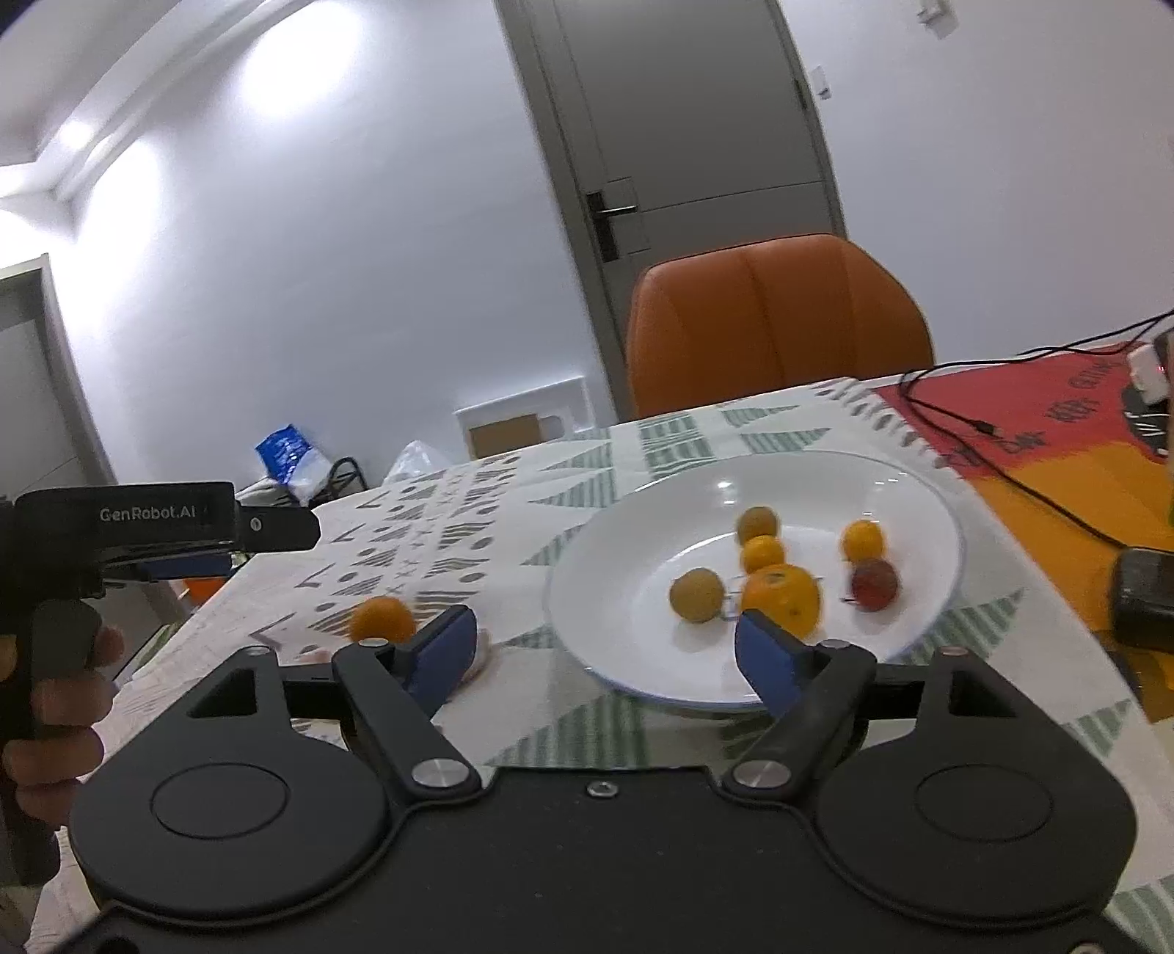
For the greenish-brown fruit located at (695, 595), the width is 1.1 inches.
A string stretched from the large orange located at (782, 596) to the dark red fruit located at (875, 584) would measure 1.9 inches.
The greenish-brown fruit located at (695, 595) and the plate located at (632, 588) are 2.0 inches apart.
